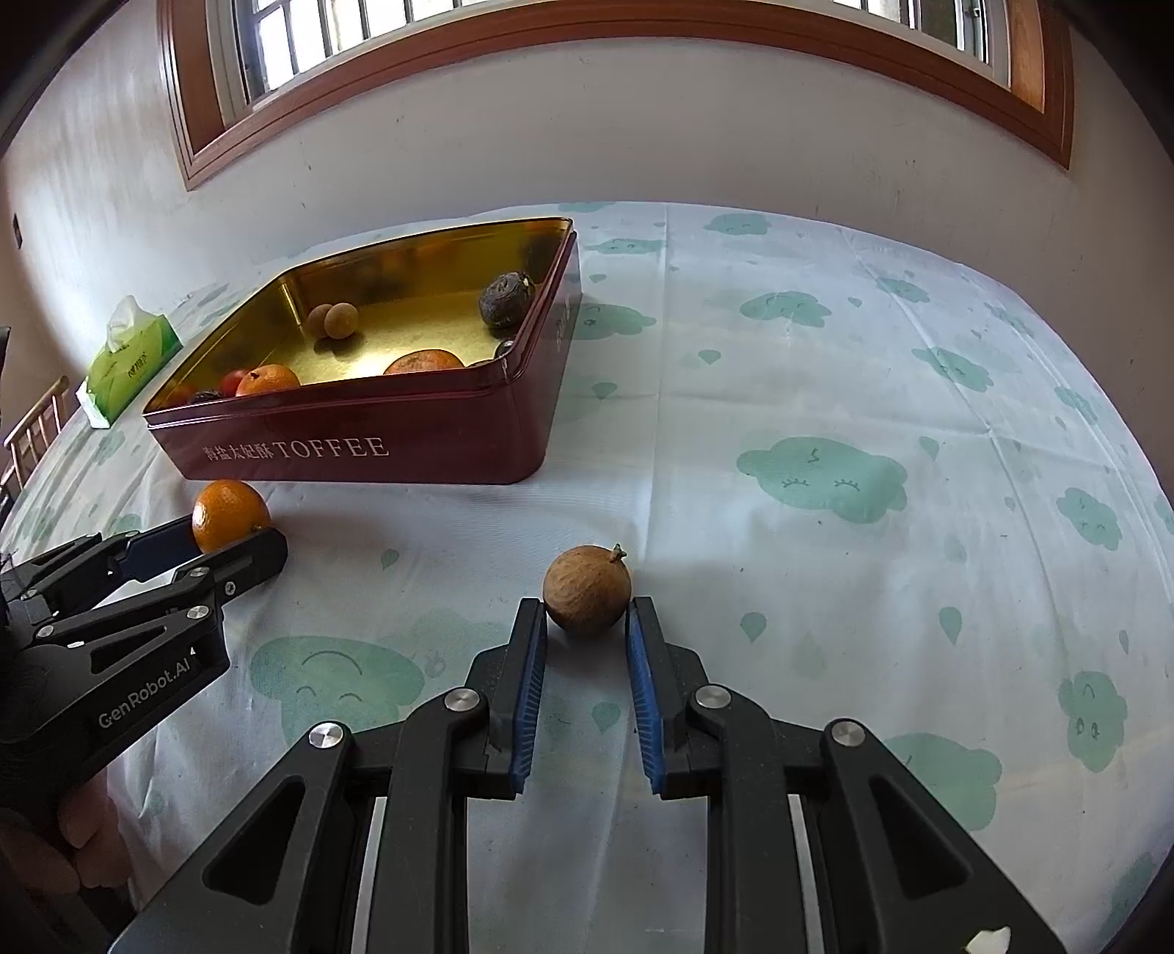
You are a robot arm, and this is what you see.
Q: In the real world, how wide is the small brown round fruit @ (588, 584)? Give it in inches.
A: 0.9
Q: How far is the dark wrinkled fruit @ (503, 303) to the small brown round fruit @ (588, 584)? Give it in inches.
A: 7.1
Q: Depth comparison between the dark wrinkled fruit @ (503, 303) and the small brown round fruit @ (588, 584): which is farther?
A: dark wrinkled fruit
